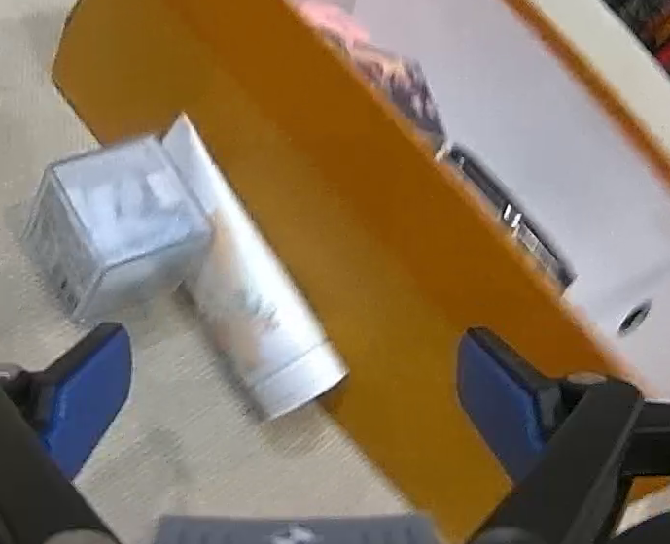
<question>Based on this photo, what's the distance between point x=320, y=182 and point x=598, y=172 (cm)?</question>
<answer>~21.0 cm</answer>
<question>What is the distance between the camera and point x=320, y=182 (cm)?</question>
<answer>The depth is 23.8 cm.</answer>
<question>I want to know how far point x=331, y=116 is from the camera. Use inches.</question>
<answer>8.9 in.</answer>
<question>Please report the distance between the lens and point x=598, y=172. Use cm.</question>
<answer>Maybe 38.1 cm.</answer>
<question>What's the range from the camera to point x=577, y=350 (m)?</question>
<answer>0.216 m or so.</answer>
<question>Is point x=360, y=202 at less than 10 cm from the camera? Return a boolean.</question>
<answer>false</answer>
